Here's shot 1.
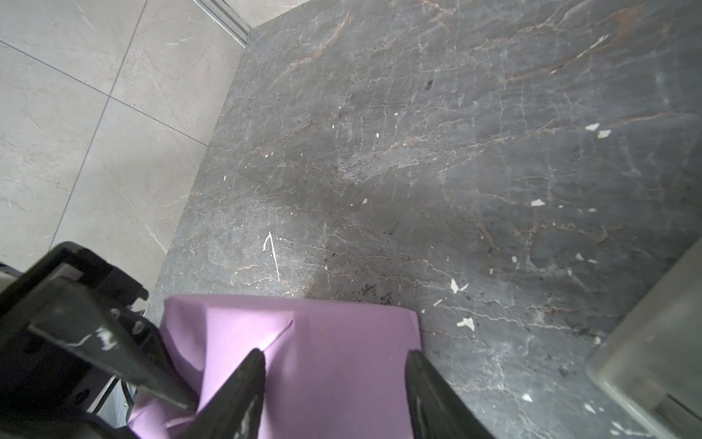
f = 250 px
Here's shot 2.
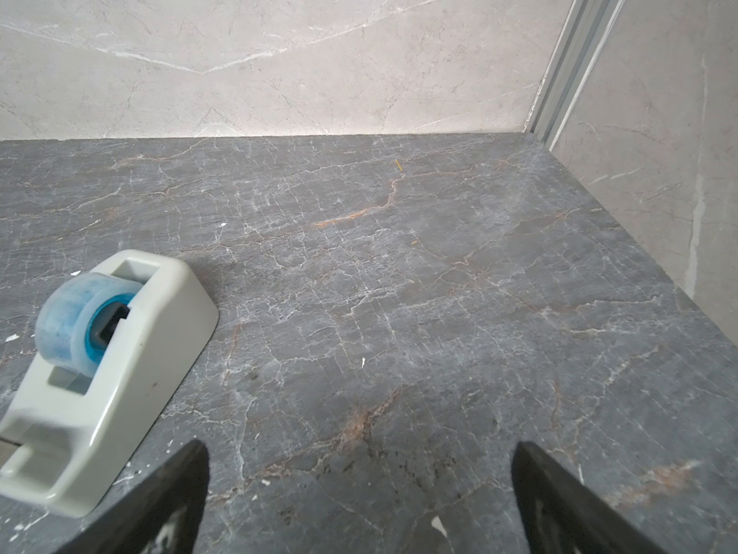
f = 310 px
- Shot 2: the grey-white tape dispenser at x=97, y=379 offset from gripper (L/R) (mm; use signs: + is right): -124
